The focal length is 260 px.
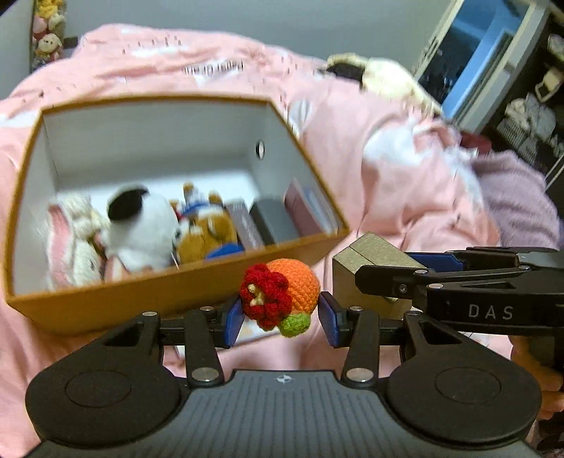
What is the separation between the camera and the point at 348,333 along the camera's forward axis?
0.322ft

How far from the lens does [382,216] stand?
13.76 inches

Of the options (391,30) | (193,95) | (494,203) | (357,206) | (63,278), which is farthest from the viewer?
(391,30)

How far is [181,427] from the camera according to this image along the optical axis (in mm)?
40

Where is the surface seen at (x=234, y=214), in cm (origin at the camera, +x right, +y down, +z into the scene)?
(-5.3, -2.1, 27.3)

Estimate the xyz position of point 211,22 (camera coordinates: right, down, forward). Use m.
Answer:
(-0.511, -1.475, 1.327)

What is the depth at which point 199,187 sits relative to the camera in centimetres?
33.7

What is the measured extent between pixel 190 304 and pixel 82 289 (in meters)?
0.11

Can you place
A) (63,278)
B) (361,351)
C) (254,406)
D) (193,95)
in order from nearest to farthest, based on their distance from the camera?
(254,406) → (361,351) → (63,278) → (193,95)

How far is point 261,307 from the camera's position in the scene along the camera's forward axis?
129 mm

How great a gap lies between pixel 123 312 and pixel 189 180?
0.685ft

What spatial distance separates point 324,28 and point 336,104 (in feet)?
5.86

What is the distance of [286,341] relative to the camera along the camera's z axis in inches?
10.40

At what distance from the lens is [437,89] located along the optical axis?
2.87m

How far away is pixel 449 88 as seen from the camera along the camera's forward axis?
283.0 cm

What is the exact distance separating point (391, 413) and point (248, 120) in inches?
14.20

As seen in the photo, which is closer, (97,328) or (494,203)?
(97,328)

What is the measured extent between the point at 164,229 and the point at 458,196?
0.41 m

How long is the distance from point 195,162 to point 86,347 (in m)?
0.34

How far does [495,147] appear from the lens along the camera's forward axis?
159.8 cm

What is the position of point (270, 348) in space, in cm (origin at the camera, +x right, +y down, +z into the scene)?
(-1.4, 11.8, 25.4)

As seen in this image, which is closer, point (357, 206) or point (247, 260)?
point (247, 260)

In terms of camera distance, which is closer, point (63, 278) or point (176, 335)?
point (176, 335)
